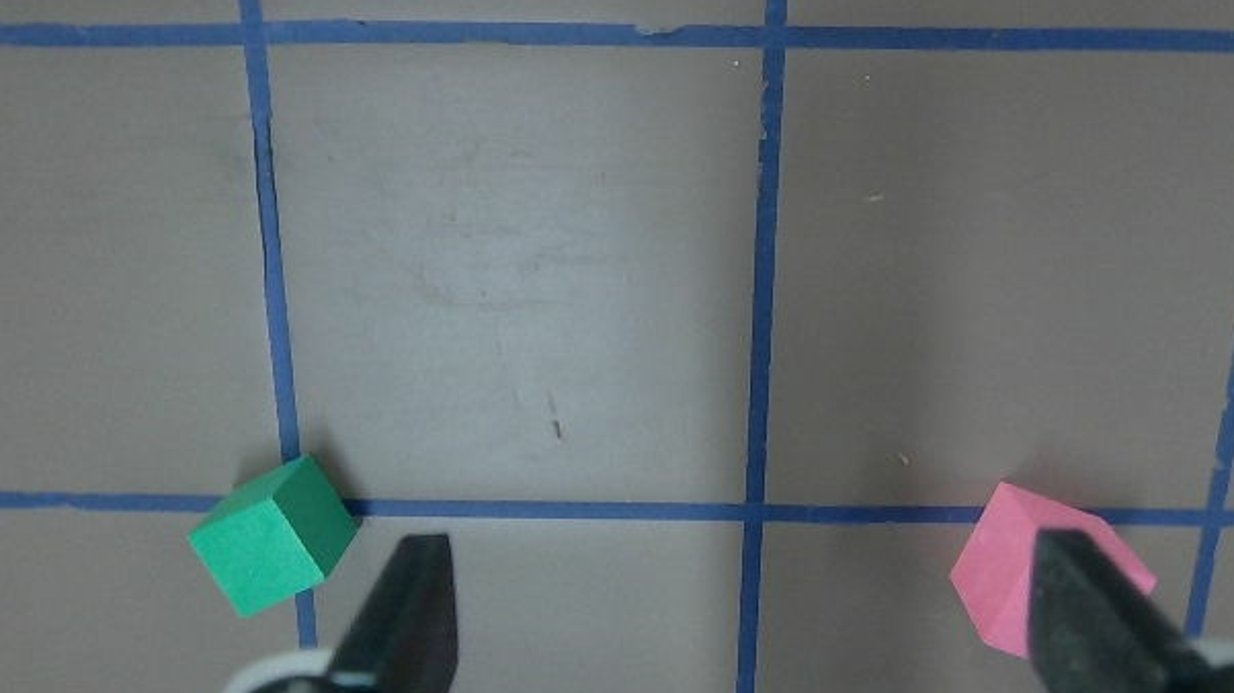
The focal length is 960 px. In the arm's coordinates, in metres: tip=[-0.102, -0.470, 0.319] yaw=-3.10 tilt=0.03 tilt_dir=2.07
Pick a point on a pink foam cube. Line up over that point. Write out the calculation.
Pink foam cube: pixel (999, 562)
Spot straight below the gripper: (703, 250)
Error right in the picture: about 0.141 m
Error up in the picture: about -0.150 m
Picture right, in the arm's axes = (cos(yaw), sin(yaw)) = (cos(-3.10), sin(-3.10)) = (-0.999, -0.042)
Picture up, in the arm's axes = (-sin(yaw), cos(yaw)) = (0.042, -0.999)
Move = error right * picture right + error up * picture up = 0.141 * (-0.999, -0.042) + (-0.150) * (0.042, -0.999) = (-0.147, 0.144) m
Target = tip + move = (-0.102, -0.470) + (-0.147, 0.144) = (-0.249, -0.326) m
Length of the move = sqrt((-0.147)^2 + 0.144^2) = 0.206 m
Lined up before the move (within 0.02 m)? 0.206 >= 0.02, so no
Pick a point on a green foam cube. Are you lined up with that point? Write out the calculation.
Green foam cube: pixel (271, 532)
Spot straight below the gripper: (703, 250)
Error right in the picture: about -0.203 m
Error up in the picture: about -0.123 m
Picture right, in the arm's axes = (cos(yaw), sin(yaw)) = (cos(-3.10), sin(-3.10)) = (-0.999, -0.042)
Picture up, in the arm's axes = (-sin(yaw), cos(yaw)) = (0.042, -0.999)
Move = error right * picture right + error up * picture up = -0.203 * (-0.999, -0.042) + (-0.123) * (0.042, -0.999) = (0.198, 0.131) m
Target = tip + move = (-0.102, -0.470) + (0.198, 0.131) = (0.096, -0.339) m
Length of the move = sqrt(0.198^2 + 0.131^2) = 0.237 m
Lined up (within 0.02 m)? 0.237 >= 0.02, so no
